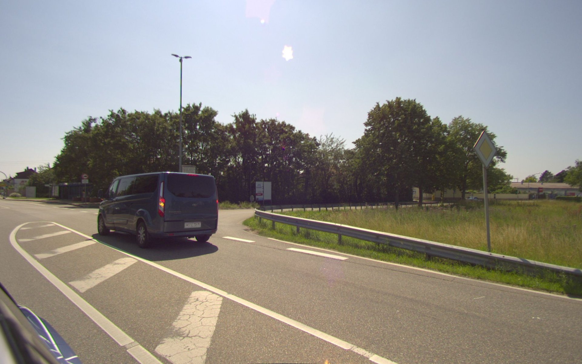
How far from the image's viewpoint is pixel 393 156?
124 ft

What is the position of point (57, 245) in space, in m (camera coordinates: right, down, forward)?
(-6.17, 1.68, 8.14)

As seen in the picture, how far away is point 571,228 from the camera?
17.7m

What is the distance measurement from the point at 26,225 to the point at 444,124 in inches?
1851

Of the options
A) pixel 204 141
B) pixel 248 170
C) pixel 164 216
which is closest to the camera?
pixel 164 216

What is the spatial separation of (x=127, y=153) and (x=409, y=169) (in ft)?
106

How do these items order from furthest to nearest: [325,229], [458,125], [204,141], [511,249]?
[458,125] → [204,141] → [511,249] → [325,229]

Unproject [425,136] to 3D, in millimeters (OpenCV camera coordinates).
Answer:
(16857, -5289, 36801)

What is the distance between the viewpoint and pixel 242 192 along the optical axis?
8.15 metres

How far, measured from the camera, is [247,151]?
3761 centimetres

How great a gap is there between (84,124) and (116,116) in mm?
12058

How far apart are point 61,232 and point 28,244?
2.60 meters

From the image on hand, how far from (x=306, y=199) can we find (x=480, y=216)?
27.7 m

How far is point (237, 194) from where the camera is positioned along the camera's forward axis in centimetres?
783

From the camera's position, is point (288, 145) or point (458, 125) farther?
point (458, 125)

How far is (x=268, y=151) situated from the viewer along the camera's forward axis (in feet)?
143

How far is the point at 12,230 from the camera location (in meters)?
11.3

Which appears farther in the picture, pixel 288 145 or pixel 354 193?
pixel 354 193

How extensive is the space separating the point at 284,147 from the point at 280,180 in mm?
6362

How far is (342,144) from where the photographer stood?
54441mm

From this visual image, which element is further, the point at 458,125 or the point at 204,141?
the point at 458,125

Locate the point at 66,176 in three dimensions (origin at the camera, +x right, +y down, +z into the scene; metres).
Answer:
(-38.24, -0.67, 52.65)

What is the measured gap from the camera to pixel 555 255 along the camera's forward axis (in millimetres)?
8358
